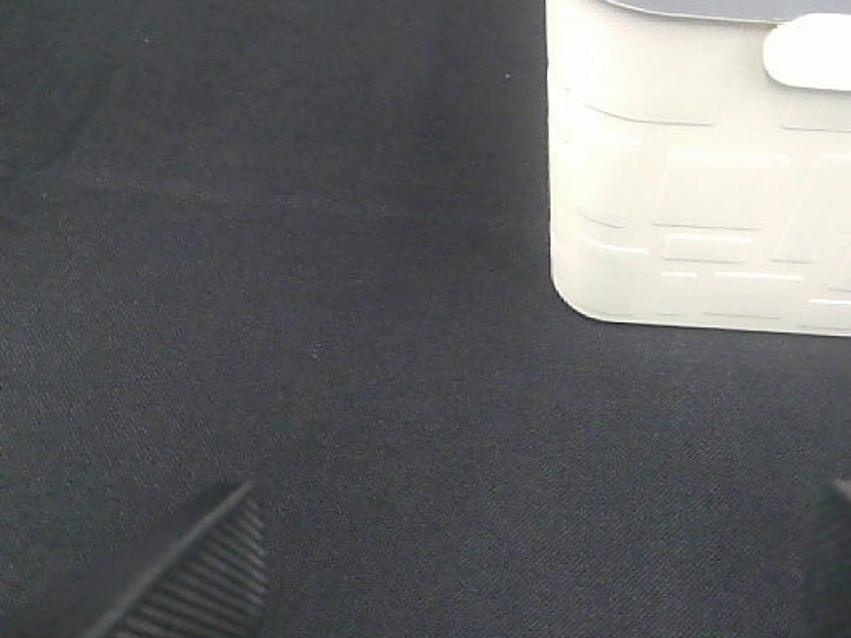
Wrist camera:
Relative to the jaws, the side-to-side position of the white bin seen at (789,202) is 10.6 cm right.
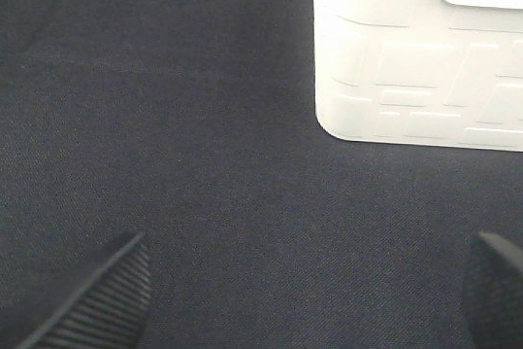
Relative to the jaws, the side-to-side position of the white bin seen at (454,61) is 10.4 cm right.
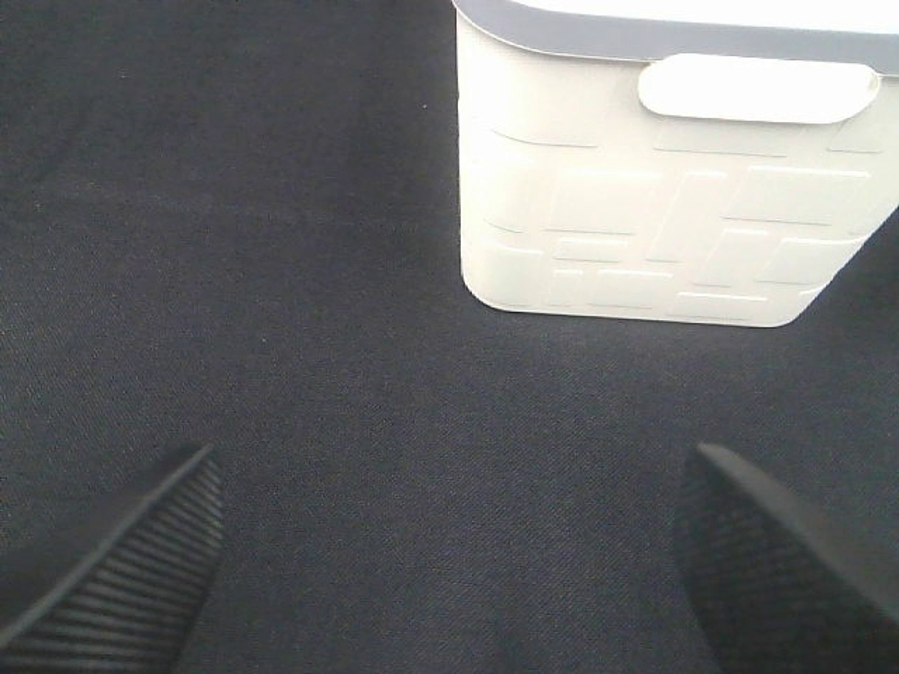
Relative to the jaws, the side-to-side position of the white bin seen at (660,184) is 10.1 cm right.
